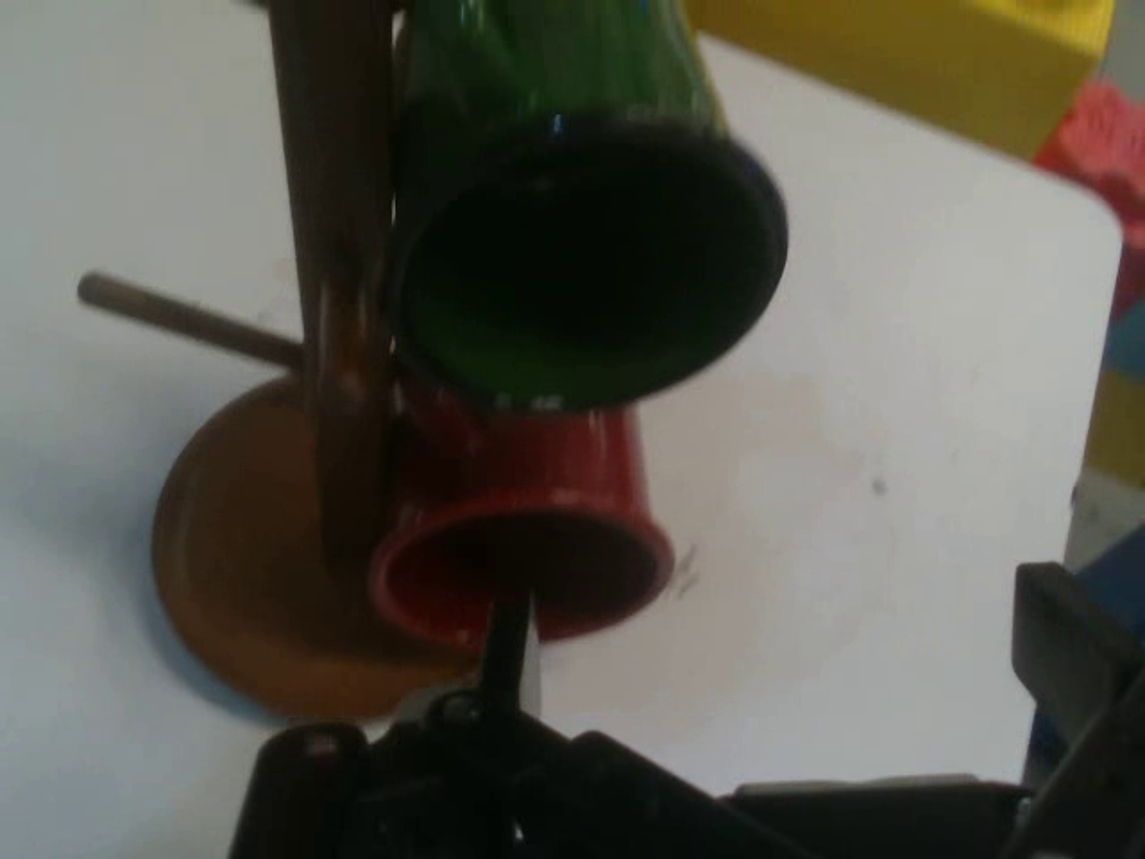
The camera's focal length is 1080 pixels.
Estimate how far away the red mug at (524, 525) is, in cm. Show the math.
Physical size ~ 9.0 cm
Edge pixels: (389, 508), (669, 544)
Size in the image = sqrt((669 - 389)**2 + (544 - 508)**2) = 282 px
Depth = focal length * physical size / size in the image = 1080 * 9.0 / 282 = 34.5 cm
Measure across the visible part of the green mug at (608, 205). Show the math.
Physical size ~ 8.1 cm
Edge pixels: (396, 205), (782, 205)
Size in the image = 782 - 396 = 386 px
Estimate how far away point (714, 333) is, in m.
0.27
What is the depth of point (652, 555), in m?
0.35
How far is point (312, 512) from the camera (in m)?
0.43
